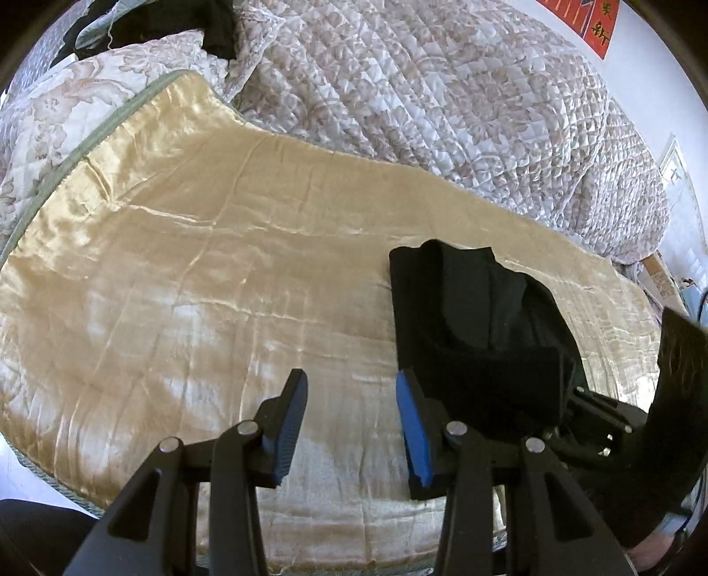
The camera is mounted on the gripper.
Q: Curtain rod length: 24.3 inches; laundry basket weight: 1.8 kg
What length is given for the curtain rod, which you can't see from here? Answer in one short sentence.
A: The curtain rod is 24.3 inches long.
Q: Report the point-to-point distance between the spot at (569,306) and the floral quilt near (443,89). Reply in plain English.
A: It comes to 0.454 m.
Q: Camera-to-spot at (406,200) range? Reply in plain English.
A: Estimated at 0.330 m.
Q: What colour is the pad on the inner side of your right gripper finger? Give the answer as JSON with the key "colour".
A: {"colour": "blue"}
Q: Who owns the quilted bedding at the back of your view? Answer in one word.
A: Unknown
Q: distance from the spot at (382,426) to the cream satin blanket near (186,248)? Reply in plain English.
A: About 0.188 m apart.
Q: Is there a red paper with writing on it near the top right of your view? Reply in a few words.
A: Yes, there is.
